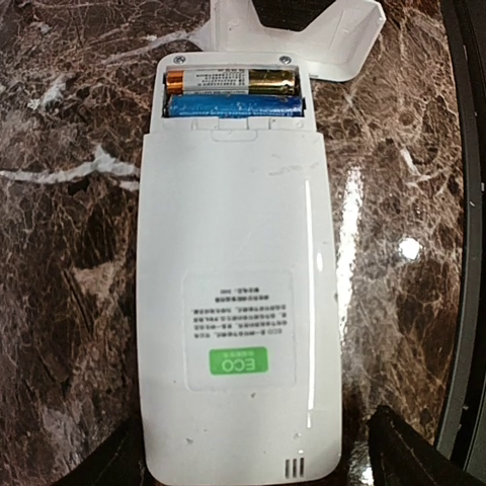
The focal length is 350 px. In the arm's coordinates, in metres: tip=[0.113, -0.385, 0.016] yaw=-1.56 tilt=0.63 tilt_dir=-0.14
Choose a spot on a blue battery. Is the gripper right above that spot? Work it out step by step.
Blue battery: pixel (183, 105)
Going straight down, the gripper lands at: (263, 428)
Offset right in the image: about -0.024 m
Offset up in the image: about 0.097 m
Image right, in the arm's axes = (cos(yaw), sin(yaw)) = (cos(-1.56), sin(-1.56)) = (0.011, -1.000)
Image up, in the arm's axes = (-sin(yaw), cos(yaw)) = (1.000, 0.011)
Move = offset right * image right + offset up * image up = -0.024 * (0.011, -1.000) + 0.097 * (1.000, 0.011) = (0.097, 0.025) m
Target = tip + move = (0.113, -0.385) + (0.097, 0.025) = (0.210, -0.360) m
Length of the move = sqrt(0.097^2 + 0.025^2) = 0.100 m
Lined up (within 0.02 m)? 0.100 >= 0.02, so no
